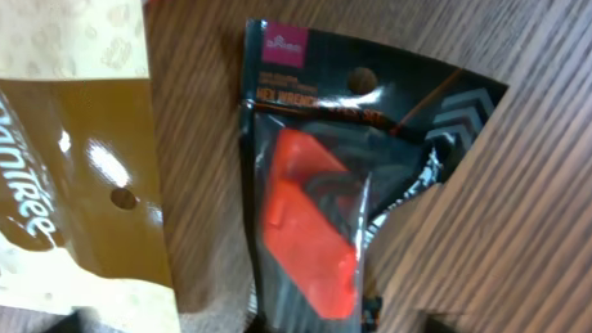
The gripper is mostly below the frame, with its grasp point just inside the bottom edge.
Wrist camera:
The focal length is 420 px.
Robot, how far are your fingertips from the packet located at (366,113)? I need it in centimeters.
Approx. 7.4 centimeters
